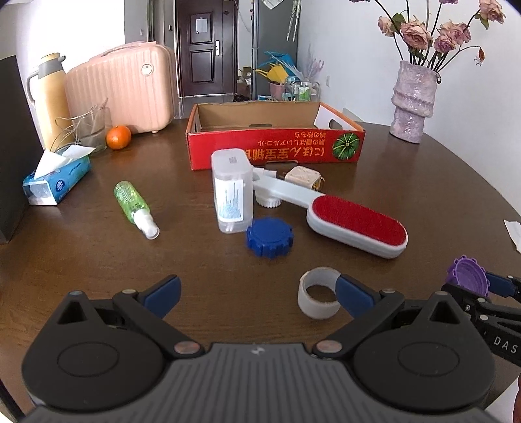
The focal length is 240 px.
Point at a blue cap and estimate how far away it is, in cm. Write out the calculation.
Position in the image: (269, 237)
Endpoints: (246, 235), (293, 240)
Span in the image = sqrt((293 - 246)**2 + (240 - 235)**2) = 47 px
Real span ~ 5.4 cm
Distance from the camera = focal length * real span / span in the image = 240 * 5.4 / 47 = 27.6 cm
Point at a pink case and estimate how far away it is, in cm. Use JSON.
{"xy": [130, 86], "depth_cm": 47.5}
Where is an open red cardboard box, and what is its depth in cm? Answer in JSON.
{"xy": [277, 137], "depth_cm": 39.9}
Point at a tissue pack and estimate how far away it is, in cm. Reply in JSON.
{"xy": [55, 177], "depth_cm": 32.4}
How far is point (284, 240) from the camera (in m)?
0.27
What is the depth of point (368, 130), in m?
0.65
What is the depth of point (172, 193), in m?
0.36
